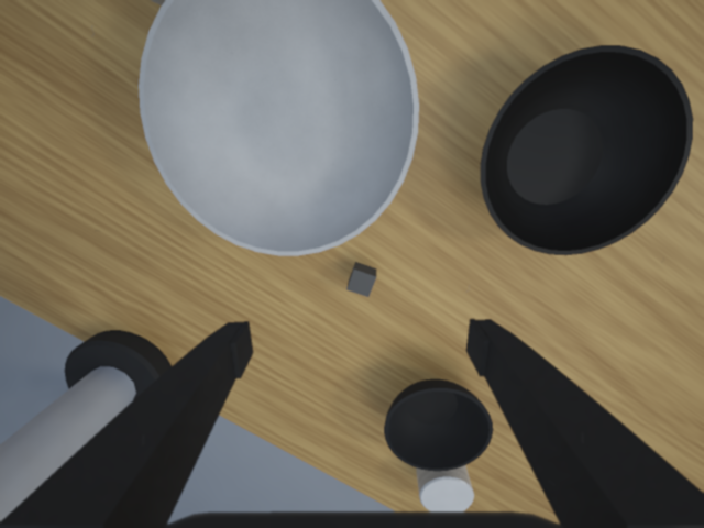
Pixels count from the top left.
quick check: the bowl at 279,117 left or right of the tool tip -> left
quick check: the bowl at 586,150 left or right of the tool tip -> right
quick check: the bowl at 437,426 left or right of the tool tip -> right
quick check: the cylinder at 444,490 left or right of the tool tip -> right
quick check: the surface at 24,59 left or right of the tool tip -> left
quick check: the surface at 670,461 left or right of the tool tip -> right
